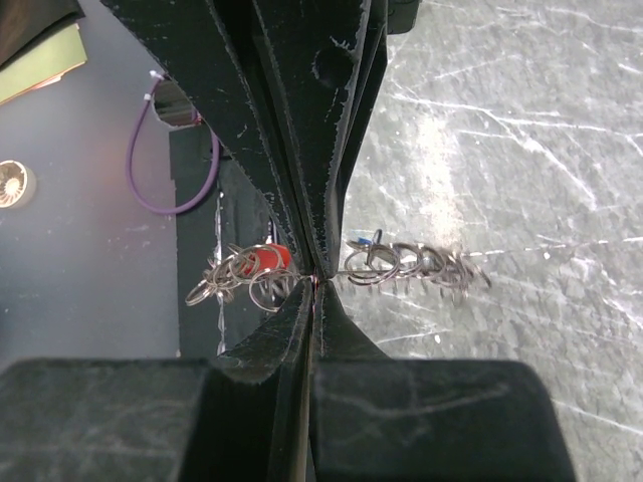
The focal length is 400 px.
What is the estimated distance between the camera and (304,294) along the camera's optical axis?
0.409 ft

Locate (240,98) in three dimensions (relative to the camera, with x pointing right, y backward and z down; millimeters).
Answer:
(-19, -84, -30)

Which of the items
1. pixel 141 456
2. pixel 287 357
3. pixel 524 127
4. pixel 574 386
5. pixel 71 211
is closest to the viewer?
pixel 141 456

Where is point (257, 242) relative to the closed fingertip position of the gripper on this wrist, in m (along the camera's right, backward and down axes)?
(-0.078, -0.312, -0.014)

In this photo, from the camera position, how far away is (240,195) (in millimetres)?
474

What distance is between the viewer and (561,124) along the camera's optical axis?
1.409 ft

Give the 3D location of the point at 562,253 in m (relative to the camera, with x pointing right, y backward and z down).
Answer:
(0.242, -0.406, 0.015)

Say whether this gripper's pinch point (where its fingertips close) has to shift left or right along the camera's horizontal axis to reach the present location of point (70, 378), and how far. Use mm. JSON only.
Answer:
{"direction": "left", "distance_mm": 17}

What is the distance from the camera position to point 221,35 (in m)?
0.071

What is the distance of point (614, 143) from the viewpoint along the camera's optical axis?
417 mm

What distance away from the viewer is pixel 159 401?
32mm

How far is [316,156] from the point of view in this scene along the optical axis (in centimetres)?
9.6

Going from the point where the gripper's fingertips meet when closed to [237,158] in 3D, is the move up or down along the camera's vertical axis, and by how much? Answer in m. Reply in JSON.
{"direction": "up", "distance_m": 0.039}

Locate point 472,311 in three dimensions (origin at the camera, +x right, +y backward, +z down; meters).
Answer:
(0.150, -0.410, 0.076)

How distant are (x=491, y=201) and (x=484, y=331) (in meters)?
0.139

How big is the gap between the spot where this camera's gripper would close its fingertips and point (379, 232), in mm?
299

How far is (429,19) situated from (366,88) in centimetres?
42.4

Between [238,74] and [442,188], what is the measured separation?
388 mm

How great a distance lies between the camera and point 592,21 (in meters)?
0.444

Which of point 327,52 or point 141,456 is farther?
point 327,52

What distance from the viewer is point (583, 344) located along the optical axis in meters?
0.388

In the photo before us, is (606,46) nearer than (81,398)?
No

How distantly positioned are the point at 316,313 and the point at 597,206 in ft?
1.369

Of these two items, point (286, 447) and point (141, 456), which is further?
point (286, 447)

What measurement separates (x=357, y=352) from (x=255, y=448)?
3.2 cm

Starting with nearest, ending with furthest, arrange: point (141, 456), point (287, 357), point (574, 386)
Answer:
1. point (141, 456)
2. point (287, 357)
3. point (574, 386)

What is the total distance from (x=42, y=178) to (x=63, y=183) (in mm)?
35
